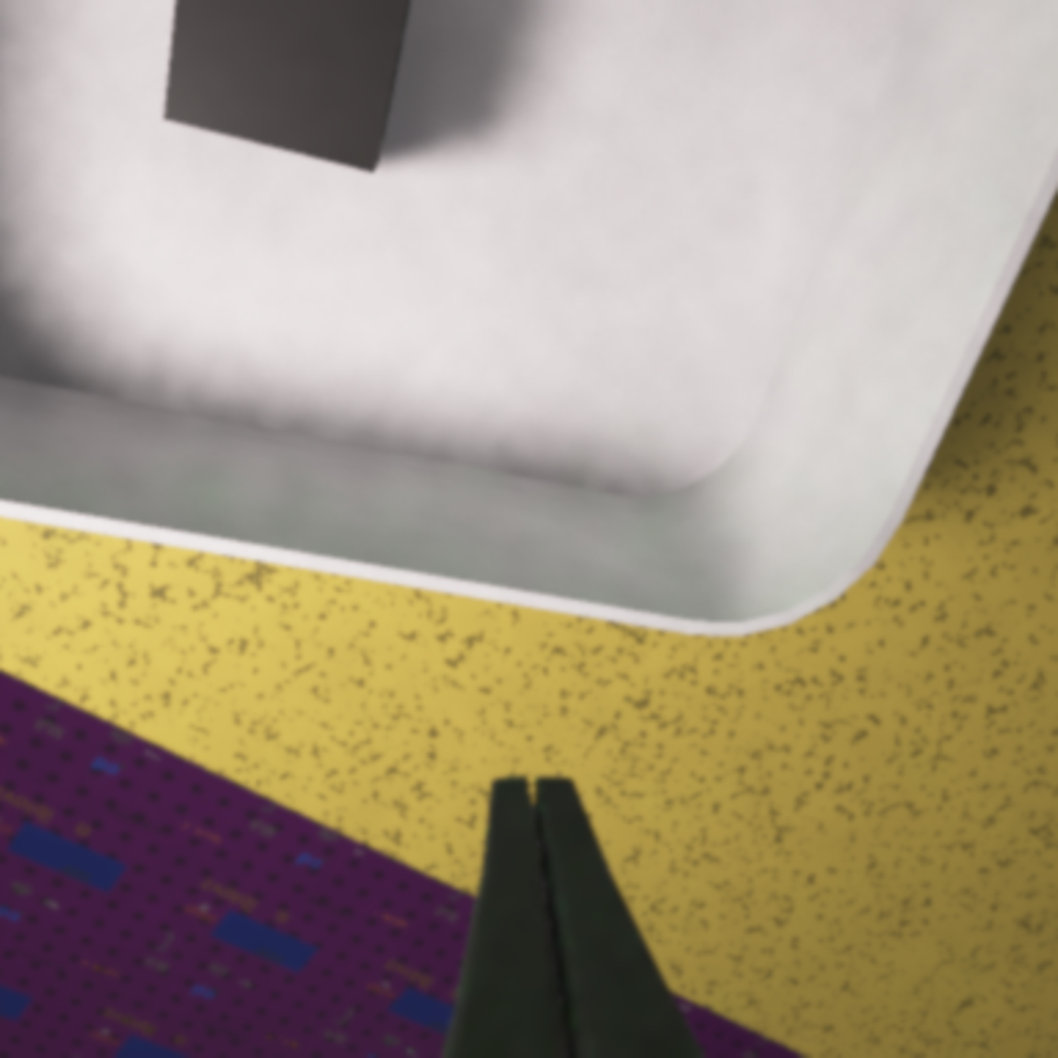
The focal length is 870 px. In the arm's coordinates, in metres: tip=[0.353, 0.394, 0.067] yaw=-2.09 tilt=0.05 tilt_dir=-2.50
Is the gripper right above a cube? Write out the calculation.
Cube: pixel (287, 73)
Spot straight below the gripper: (457, 434)
Error right in the picture ≈ -0.033 m
Error up in the picture ≈ 0.082 m
Picture right, in the arm's axes = (cos(yaw), sin(yaw)) = (cos(-2.09), sin(-2.09)) = (-0.496, -0.868)
Picture up, in the arm's axes = (-sin(yaw), cos(yaw)) = (0.868, -0.496)
Move = error right × picture right + error up × picture up = -0.033 × (-0.496, -0.868) + 0.082 × (0.868, -0.496) = (0.088, -0.012) m
Target = tip + move = (0.353, 0.394) + (0.088, -0.012) = (0.441, 0.382) m
Length of the move = √(0.088² + (-0.012)²) = 0.089 m
Lined up (within 0.02 m)? 0.089 ≥ 0.02, so no
